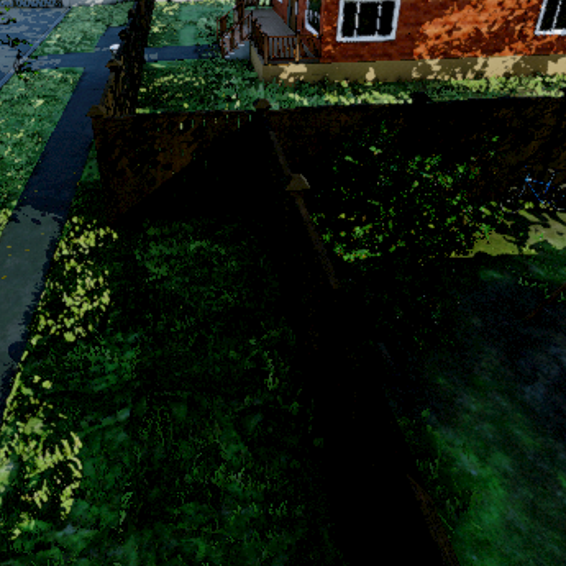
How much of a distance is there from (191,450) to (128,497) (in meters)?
0.91

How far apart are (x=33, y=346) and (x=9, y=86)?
13.8 metres

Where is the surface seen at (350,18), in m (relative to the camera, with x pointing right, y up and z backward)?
(2.23, 8.78, -16.52)

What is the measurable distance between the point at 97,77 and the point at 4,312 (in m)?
12.9

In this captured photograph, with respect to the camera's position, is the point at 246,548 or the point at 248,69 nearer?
the point at 246,548

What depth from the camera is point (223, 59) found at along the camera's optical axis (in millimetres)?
19619

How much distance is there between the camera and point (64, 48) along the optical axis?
2155cm

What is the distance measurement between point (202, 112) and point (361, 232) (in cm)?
359

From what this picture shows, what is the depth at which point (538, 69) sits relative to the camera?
19.0 m

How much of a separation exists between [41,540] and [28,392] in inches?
82.6

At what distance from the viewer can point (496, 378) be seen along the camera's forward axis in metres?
7.80

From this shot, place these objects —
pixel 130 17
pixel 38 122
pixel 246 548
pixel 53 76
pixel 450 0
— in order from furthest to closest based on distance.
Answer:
1. pixel 53 76
2. pixel 450 0
3. pixel 130 17
4. pixel 38 122
5. pixel 246 548

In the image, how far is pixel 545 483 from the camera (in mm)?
6643

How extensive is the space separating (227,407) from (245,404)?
249 millimetres

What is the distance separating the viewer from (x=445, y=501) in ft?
20.9

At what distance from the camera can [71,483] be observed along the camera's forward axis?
6.31 m

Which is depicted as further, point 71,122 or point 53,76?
point 53,76

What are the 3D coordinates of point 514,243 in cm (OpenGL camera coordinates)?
(429, 84, -1036)

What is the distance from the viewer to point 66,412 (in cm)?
705

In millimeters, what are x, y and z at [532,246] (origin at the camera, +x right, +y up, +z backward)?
(4615, 775, -10371)

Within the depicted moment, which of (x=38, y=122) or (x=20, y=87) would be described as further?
(x=20, y=87)

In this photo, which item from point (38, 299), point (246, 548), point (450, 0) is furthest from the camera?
point (450, 0)

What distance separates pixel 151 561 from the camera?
226 inches
